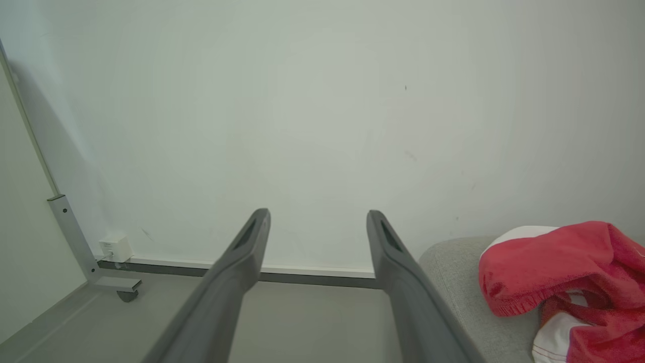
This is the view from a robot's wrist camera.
What distance separates the spot at (150, 260) from the camera?
Roughly 92.6 cm.

What's the z-distance of the spot at (81, 313) from the camera?
The camera is 77.5 cm from the spot at (81, 313).

how far apart the spot at (126, 85) and the spot at (371, 205)
approx 77.3 cm

Give me the depth of the spot at (126, 85).
Its depth is about 67.8 cm.

Roughly how far is the spot at (81, 313) from the spot at (150, 260) in the actual scene?
I'd say 25.3 cm.

Which one is more distant from the lens: the spot at (290, 54) or the spot at (87, 173)?
Looks like the spot at (87, 173).

How far away does the spot at (371, 205) sit from the point where this was shot?
69.1 cm.

